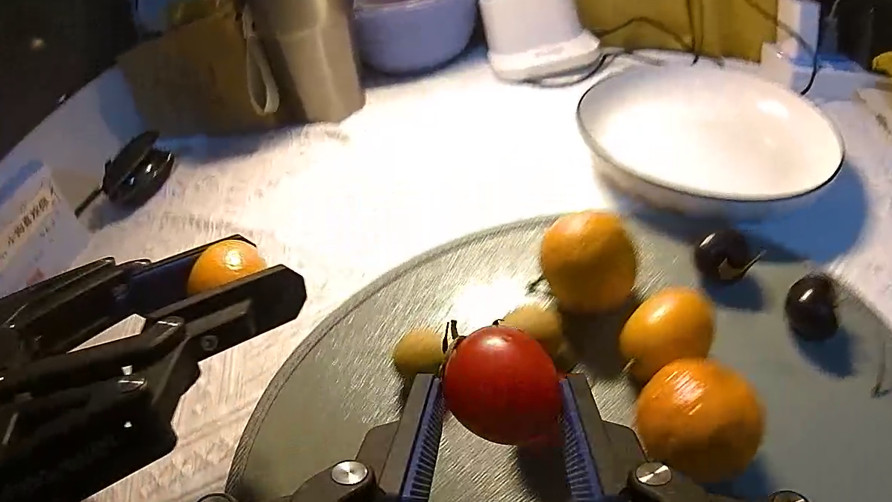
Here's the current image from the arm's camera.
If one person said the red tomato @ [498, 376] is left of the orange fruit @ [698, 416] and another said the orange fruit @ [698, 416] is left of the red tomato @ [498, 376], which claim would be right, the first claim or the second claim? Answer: The first claim
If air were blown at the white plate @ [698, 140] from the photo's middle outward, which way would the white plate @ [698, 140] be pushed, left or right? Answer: Right
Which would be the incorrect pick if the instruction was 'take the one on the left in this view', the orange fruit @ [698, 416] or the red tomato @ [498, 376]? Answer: The orange fruit
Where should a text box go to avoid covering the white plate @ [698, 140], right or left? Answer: Left
